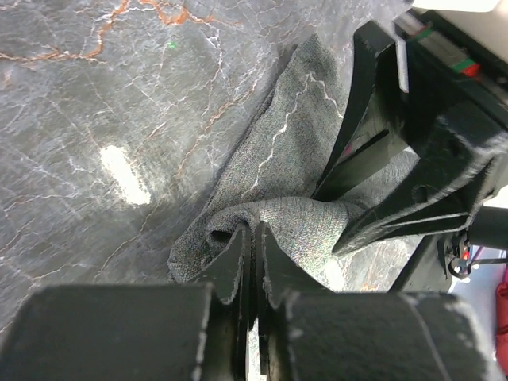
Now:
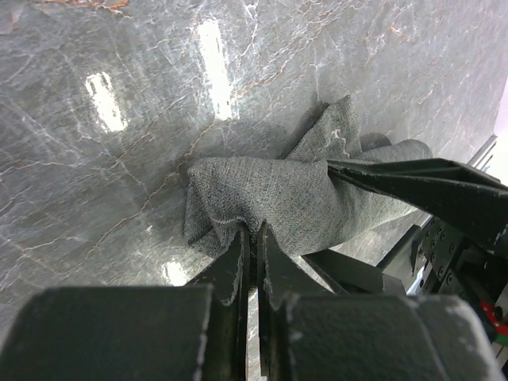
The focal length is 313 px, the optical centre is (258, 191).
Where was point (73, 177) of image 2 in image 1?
[71, 206]
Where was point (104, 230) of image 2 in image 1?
[106, 254]
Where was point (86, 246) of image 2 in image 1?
[92, 271]
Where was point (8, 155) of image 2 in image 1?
[11, 193]
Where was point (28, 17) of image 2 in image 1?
[18, 74]
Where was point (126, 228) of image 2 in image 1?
[128, 251]
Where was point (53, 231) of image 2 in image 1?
[59, 259]
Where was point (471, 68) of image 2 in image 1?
hidden
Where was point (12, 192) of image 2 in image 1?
[17, 225]
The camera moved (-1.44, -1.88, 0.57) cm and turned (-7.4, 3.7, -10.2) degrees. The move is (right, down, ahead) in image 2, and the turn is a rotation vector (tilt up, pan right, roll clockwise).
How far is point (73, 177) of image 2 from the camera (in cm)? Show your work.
Match in image 1: (71, 206)
Lens distortion: small
Without the rotation = (71, 206) rotated by (7.4, -3.7, 10.2) degrees = (45, 128)
Shift in y = 128 − 177 = -49 px
Pixels from centre = 128 − 191 = -63 px
Depth = (focal length × move down − pixels from centre × move ahead) ÷ shift = (313 × (-1.88) − (-63) × 0.57) ÷ (-49) = (-588.44 − (-35.91)) ÷ (-49) = -552.53 ÷ (-49) = 11.3 cm
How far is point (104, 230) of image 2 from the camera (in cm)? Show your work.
Match in image 1: (106, 254)
Lens distortion: small
Without the rotation = (106, 254) rotated by (7.4, -3.7, 10.2) degrees = (77, 184)
Shift in y = 184 − 230 = -46 px
Pixels from centre = 184 − 191 = -7 px
Depth = (focal length × move down − pixels from centre × move ahead) ÷ shift = (313 × (-1.88) − (-7) × 0.57) ÷ (-46) = (-588.44 − (-3.99)) ÷ (-46) = -584.45 ÷ (-46) = 12.7 cm
